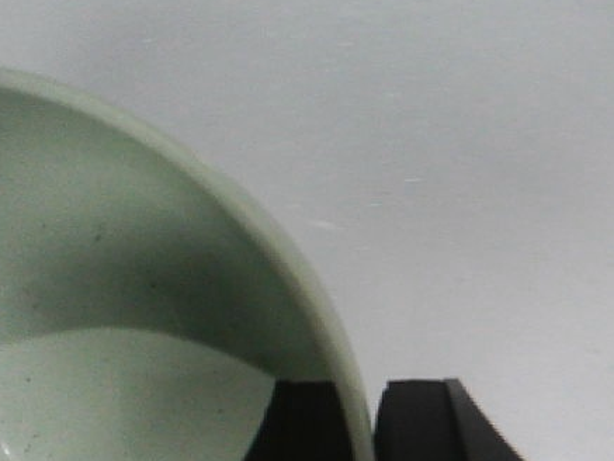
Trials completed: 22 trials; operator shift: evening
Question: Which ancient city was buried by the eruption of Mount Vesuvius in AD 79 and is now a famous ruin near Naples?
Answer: Pompeii

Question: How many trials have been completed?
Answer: 22 trials

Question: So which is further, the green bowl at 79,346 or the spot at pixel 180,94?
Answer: spot at pixel 180,94

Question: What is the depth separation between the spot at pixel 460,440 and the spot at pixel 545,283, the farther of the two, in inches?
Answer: 5.8

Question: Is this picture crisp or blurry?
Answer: It is rather blurry, with soft edges and little fine detail.

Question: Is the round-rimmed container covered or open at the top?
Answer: It is open at the top, so its inside can be seen.

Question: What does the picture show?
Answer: A close view of part of a pale green, round-rimmed container like a bowl on a grey surface, with dark gripper tips at the bottom edge.

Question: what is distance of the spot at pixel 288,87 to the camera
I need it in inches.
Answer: 10.6

